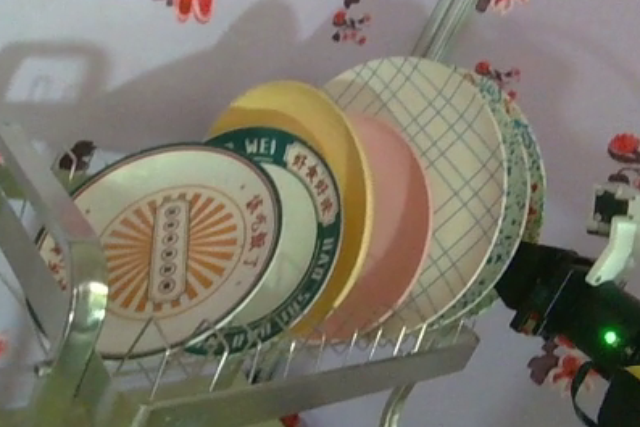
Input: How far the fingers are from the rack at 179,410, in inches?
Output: 9.9
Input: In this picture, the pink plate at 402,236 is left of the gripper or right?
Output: right
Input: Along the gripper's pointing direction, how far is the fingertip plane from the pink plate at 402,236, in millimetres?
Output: 337
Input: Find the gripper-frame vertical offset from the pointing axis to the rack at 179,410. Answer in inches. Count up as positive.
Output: -7.7
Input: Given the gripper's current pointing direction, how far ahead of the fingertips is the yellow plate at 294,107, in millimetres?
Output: 383
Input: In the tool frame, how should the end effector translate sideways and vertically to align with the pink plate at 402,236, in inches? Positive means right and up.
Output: 3.2, -8.7
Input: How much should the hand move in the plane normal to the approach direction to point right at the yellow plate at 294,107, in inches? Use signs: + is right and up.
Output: -0.2, -5.2
